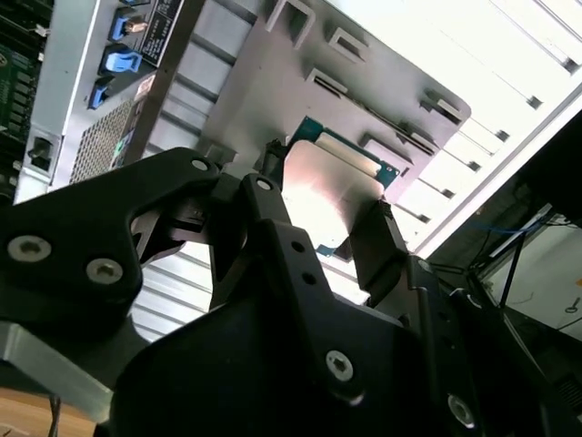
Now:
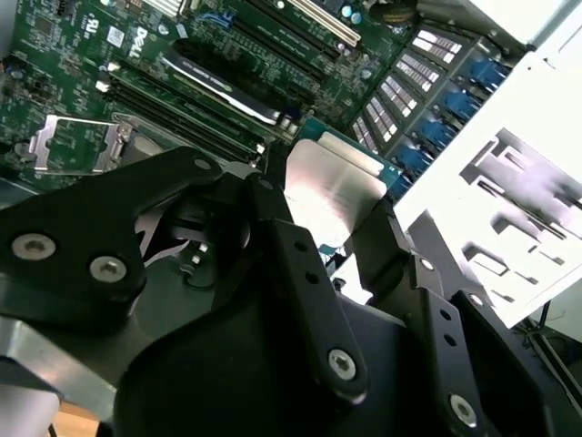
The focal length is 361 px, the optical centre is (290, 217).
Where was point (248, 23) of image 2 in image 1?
out of view
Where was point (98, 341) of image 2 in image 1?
on the gripper
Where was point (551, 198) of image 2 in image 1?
[417, 108]
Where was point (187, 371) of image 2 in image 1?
on the gripper
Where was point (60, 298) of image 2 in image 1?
on the gripper
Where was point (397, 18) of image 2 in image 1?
out of view
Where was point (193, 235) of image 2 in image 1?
on the gripper
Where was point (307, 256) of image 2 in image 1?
on the gripper
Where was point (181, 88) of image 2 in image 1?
out of view
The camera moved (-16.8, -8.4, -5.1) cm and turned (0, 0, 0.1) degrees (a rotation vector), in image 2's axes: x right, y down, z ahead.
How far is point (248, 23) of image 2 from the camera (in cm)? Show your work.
In image 1: out of view, so can't triangulate
Depth by eye ≈ 29.2 cm
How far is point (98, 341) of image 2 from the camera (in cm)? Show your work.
In image 1: it moves with the camera, so can't triangulate
Depth by eye ≈ 6.3 cm
